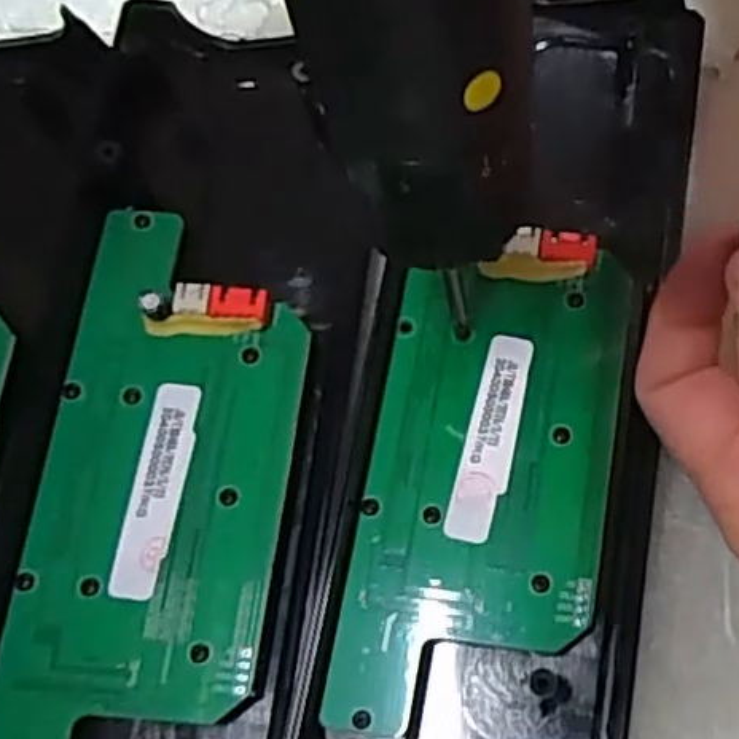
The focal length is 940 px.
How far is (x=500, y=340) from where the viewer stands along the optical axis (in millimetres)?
219

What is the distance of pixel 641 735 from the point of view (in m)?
0.19

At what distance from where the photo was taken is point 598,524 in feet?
0.66

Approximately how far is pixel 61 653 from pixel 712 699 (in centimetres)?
14.1

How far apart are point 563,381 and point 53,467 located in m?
0.12

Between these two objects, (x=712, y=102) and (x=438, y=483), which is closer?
(x=438, y=483)

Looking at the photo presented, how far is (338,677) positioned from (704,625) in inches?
3.22

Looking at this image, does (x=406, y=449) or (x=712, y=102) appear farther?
(x=712, y=102)

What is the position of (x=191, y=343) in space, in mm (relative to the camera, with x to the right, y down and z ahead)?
(-40, -6, 232)

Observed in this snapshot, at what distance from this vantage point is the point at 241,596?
0.687 feet

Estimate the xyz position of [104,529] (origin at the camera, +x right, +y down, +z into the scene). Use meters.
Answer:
(-0.057, 0.036, 0.219)

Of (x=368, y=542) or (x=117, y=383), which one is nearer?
(x=368, y=542)

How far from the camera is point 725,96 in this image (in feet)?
0.82

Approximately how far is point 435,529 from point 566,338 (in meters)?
0.05

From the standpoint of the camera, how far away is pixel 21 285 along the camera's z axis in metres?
0.25

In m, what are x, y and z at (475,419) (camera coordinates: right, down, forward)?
(0.025, 0.012, 0.214)

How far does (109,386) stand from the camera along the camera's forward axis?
23.1 centimetres

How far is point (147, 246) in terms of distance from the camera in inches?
9.58

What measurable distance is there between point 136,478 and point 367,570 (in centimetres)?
5.6

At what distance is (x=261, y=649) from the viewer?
205 mm
